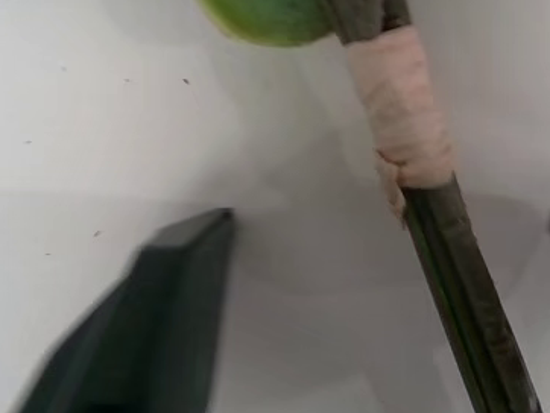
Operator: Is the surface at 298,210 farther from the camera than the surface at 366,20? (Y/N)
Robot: Y
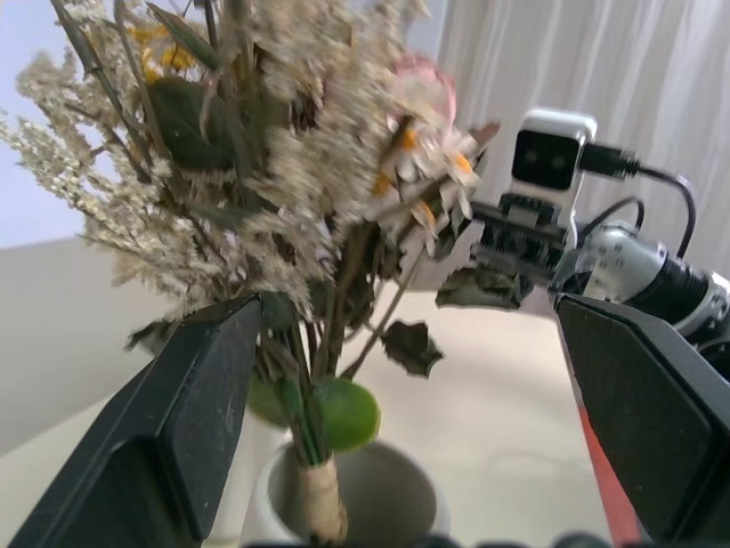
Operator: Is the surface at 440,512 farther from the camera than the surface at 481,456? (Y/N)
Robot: N
